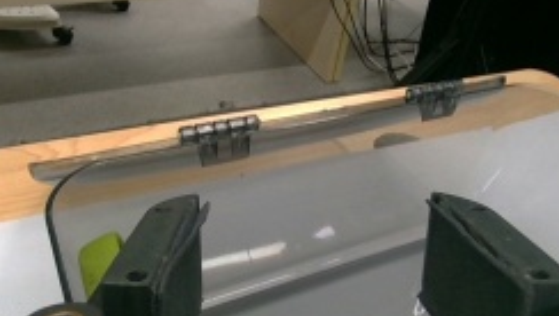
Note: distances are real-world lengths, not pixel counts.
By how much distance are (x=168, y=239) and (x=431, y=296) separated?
58mm

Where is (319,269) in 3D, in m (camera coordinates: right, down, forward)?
(0.021, 0.060, 0.262)

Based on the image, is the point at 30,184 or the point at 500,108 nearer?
the point at 500,108

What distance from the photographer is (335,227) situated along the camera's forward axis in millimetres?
269

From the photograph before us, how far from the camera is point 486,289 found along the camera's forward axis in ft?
0.27

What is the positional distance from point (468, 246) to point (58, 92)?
1.61 meters

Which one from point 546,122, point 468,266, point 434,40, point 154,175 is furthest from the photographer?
point 434,40

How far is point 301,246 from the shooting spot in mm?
264

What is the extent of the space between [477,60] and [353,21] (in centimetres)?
40.1

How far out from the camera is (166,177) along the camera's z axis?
0.18 meters

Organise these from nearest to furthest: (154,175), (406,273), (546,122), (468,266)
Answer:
(468,266) < (154,175) < (546,122) < (406,273)

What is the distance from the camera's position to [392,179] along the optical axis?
0.26 meters

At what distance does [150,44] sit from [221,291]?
5.612 ft

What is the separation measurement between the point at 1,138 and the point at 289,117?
1349 millimetres

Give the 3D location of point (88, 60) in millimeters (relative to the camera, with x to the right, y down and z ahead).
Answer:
(-645, -325, 1688)

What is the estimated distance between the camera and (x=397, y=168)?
9.84 inches

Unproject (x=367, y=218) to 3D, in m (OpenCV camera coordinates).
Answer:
(0.049, 0.034, 0.278)

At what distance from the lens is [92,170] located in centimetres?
16.0

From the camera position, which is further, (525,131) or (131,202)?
(525,131)

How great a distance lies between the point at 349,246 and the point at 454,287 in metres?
0.18

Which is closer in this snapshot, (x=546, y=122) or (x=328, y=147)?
(x=328, y=147)

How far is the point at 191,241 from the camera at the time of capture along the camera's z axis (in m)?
0.09

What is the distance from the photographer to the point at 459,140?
254 mm
